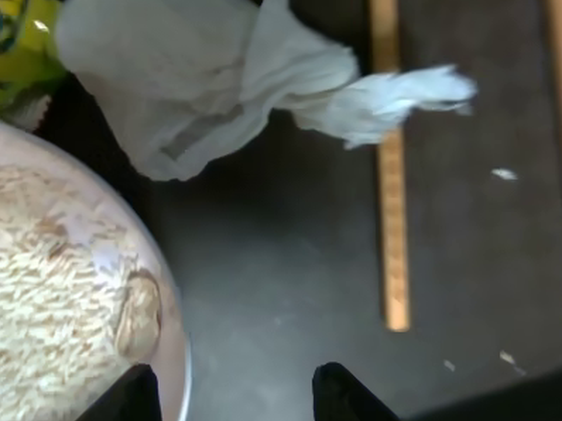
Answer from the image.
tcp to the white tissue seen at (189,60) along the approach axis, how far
Estimated 60 millimeters.
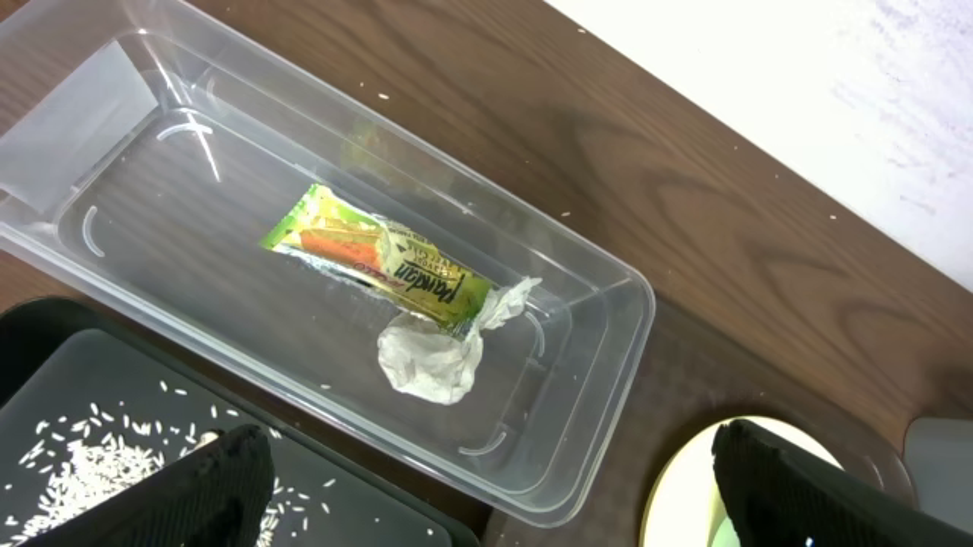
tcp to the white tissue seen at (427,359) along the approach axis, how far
Estimated 163 millimeters.
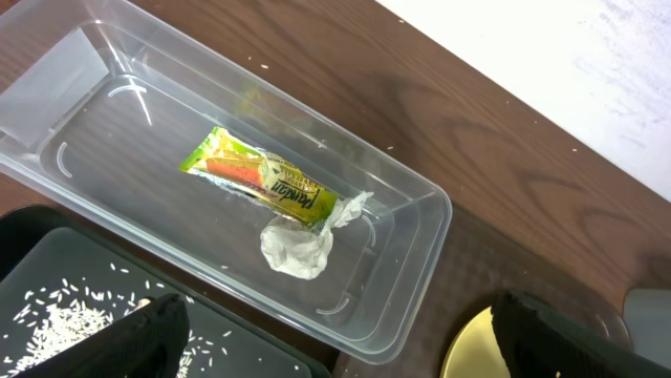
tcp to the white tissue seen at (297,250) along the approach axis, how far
Estimated 163 millimeters.
